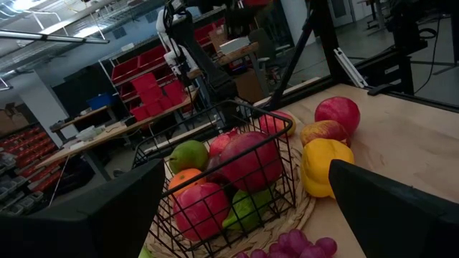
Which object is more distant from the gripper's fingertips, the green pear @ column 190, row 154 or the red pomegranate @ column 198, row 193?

the green pear

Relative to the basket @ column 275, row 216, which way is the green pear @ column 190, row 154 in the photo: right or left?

left

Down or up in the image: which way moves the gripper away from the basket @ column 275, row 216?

up

